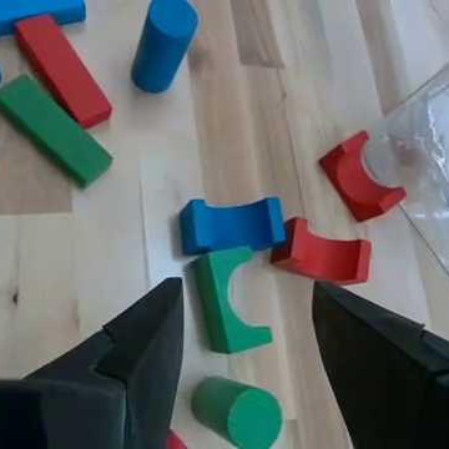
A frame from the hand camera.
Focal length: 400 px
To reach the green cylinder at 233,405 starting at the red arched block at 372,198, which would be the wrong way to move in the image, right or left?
right

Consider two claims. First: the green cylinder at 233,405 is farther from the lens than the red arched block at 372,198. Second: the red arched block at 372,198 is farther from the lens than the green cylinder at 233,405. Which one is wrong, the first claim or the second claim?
the first claim

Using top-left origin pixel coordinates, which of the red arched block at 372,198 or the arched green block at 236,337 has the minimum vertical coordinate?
the red arched block

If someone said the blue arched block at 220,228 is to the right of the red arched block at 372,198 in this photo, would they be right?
no

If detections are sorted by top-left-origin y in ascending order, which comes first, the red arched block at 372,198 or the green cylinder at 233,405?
the red arched block

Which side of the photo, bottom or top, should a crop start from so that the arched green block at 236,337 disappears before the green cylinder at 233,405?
top

